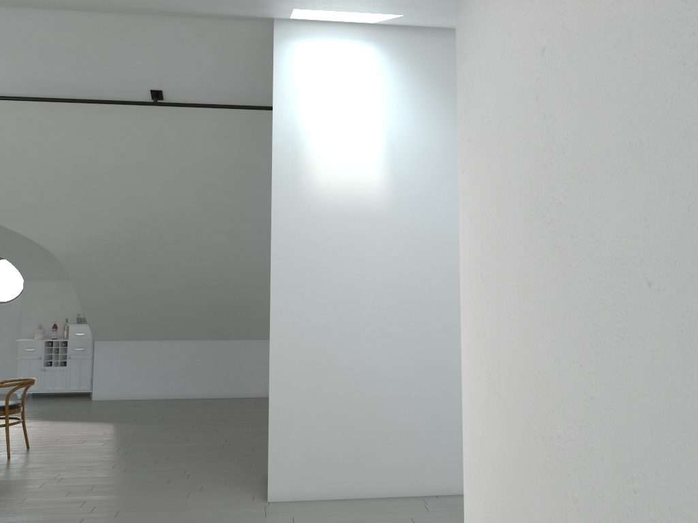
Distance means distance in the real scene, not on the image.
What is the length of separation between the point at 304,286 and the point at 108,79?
122 inches

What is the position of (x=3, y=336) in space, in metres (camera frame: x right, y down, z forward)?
(-5.74, 1.55, 10.03)

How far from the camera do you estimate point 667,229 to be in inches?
37.8

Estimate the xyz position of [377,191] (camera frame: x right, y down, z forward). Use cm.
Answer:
(23, -42, 492)

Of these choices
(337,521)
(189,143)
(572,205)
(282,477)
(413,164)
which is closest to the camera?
(572,205)

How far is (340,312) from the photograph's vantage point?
15.7ft

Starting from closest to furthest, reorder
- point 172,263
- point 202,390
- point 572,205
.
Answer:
point 572,205, point 172,263, point 202,390

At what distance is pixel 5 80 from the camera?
5.94 metres

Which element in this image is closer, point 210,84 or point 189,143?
point 210,84

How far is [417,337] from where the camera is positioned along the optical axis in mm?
4849

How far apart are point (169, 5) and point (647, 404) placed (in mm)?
3740

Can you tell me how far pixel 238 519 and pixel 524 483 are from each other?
326 cm

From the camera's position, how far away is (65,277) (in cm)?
1006

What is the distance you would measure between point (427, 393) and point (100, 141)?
4.42 meters

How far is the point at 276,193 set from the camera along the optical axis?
15.8ft

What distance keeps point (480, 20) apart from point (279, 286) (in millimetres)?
3206

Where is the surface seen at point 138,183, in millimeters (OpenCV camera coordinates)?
(-2466, -700, 7061)

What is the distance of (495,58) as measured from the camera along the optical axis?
5.70ft

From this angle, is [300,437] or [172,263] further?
[172,263]

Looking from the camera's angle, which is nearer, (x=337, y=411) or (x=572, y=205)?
(x=572, y=205)

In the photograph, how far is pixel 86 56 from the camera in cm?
582

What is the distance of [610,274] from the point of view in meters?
1.12

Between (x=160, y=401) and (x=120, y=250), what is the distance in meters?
2.67
